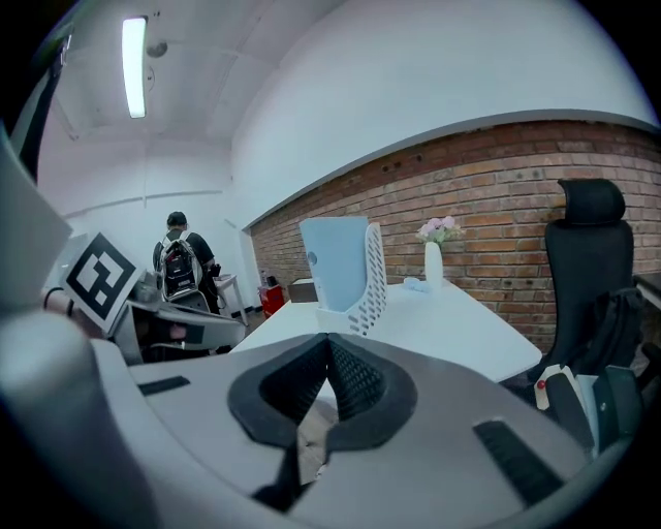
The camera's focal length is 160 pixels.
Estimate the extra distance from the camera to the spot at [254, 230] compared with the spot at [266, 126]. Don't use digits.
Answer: Ninety-six centimetres.
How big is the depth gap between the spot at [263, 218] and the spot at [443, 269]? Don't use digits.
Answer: One hundred twenty-two centimetres.
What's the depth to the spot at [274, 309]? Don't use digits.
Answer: One hundred eighty-three centimetres.
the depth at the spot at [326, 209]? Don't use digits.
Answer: One hundred thirteen centimetres.
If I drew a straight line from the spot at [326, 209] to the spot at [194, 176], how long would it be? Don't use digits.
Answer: Two hundred thirty-one centimetres.
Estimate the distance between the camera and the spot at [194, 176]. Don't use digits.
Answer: One hundred seventy-four centimetres.
